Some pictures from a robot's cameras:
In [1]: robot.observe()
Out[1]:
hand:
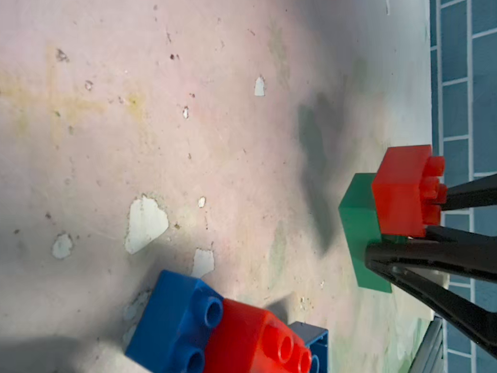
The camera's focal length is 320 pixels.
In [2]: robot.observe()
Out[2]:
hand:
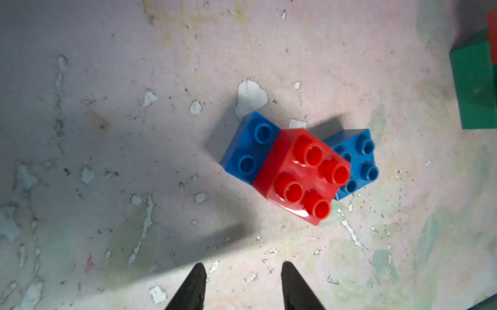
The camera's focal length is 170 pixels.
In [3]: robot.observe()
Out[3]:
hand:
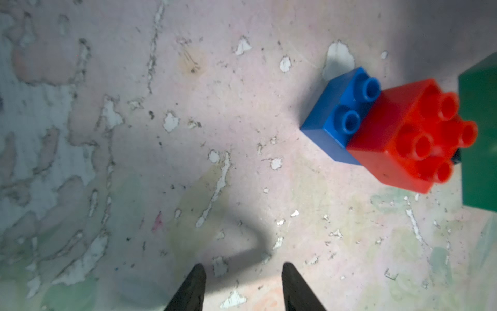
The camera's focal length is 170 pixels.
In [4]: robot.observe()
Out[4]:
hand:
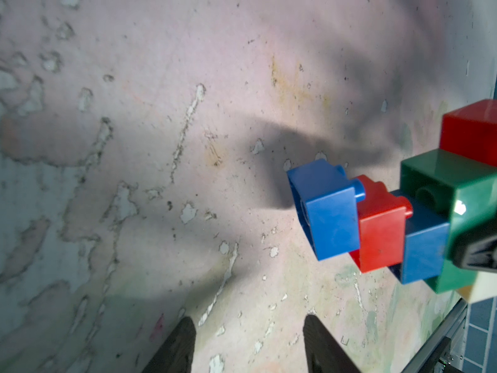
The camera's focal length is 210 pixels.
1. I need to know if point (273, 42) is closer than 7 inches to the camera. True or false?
True.
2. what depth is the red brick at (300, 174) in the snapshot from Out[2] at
I'd estimate 2.9 inches.
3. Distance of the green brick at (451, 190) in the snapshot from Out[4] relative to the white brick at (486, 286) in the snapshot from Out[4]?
~2.8 inches
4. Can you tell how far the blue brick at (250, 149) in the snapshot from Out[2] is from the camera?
Estimated at 3.4 inches.
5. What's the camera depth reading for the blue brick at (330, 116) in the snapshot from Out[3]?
The camera is 3.1 inches from the blue brick at (330, 116) in the snapshot from Out[3].
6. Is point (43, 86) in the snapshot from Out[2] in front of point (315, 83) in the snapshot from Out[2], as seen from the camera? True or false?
True.
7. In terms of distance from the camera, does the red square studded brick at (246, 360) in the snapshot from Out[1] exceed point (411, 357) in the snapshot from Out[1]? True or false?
False.
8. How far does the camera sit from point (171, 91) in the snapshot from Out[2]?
Maybe 3.5 inches.
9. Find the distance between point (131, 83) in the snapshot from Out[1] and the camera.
That's 4.1 inches.
